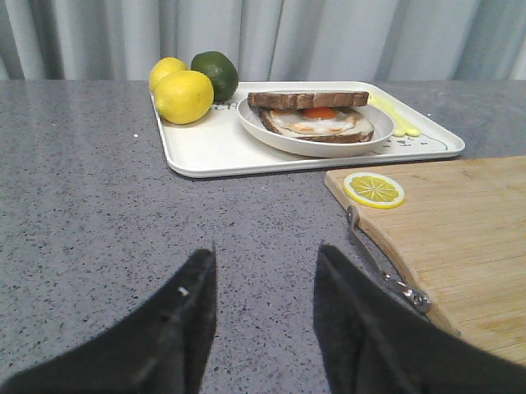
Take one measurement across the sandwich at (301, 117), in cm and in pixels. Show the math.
Real size ~ 14.0 cm
Endpoints: (259, 117), (365, 117)
Size in pixels = 365 - 259 = 106 px
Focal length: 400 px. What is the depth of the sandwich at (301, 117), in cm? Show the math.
Distance = focal length * real size / size in pixels = 400 * 14.0 / 106 = 52.8 cm
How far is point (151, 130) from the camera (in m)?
0.497
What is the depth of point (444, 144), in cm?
53.9
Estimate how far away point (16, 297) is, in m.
0.265
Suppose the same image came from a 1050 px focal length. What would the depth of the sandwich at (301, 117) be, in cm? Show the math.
Distance = focal length * real size / size in pixels = 1050 * 14.0 / 106 = 138.7 cm
